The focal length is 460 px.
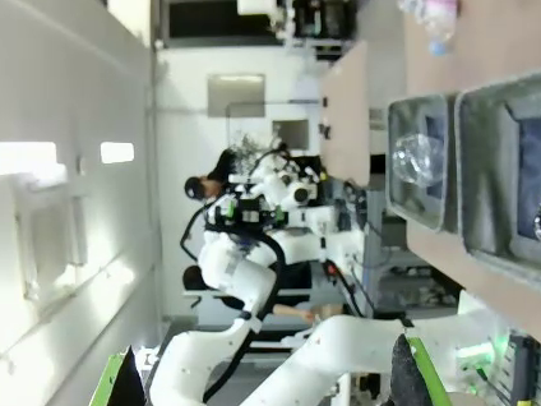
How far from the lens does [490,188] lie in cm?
59.4

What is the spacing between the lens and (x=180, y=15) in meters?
5.927

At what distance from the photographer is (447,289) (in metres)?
2.203

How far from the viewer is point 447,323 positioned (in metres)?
0.916

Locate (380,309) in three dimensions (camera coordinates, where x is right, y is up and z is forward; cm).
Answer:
(49.8, -47.0, 201.5)

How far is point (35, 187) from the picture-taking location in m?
2.741

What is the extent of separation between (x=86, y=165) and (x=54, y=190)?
64.5 centimetres

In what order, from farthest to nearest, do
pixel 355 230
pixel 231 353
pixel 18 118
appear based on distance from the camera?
pixel 18 118
pixel 355 230
pixel 231 353

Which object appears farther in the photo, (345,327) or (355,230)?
(355,230)

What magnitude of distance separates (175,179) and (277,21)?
7.912ft

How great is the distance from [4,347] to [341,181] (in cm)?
201.7

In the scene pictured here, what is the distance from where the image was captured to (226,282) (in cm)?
108.1

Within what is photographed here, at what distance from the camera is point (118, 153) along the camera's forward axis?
14.721ft

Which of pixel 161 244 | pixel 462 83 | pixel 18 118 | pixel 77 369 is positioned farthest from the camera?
pixel 161 244

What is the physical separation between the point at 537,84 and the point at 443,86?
387mm

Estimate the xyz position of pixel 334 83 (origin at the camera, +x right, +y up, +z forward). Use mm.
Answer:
(335, 614, 2343)

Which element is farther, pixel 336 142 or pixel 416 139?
pixel 336 142

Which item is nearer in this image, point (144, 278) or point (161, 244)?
point (144, 278)

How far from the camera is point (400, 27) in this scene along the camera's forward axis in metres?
3.339

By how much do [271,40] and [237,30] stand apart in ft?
1.532

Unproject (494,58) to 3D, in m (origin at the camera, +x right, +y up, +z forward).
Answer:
(0.338, 0.220, 0.626)

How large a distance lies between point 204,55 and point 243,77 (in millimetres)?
592

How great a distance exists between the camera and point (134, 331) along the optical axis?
14.856 ft
